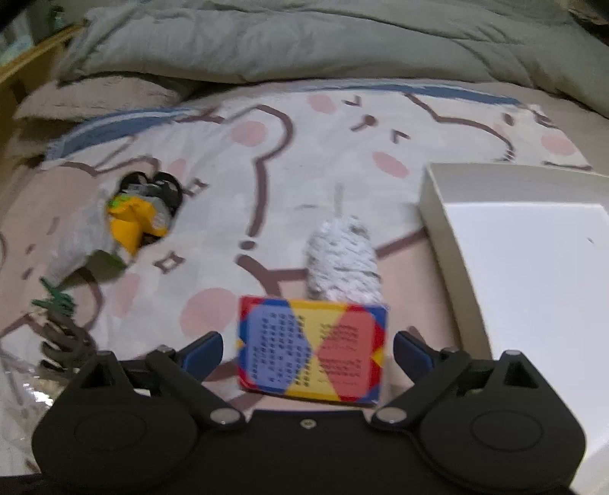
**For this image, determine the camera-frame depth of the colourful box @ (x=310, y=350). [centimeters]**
15.8 centimeters.

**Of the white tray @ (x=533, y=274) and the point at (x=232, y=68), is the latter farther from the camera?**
Yes.

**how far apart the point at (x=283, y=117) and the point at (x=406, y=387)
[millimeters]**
322 millimeters.

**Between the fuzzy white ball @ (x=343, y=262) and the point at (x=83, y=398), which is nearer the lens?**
The point at (x=83, y=398).

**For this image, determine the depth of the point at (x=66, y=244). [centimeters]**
21.2 centimeters.

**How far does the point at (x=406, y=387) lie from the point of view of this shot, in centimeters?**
16.3 centimeters.

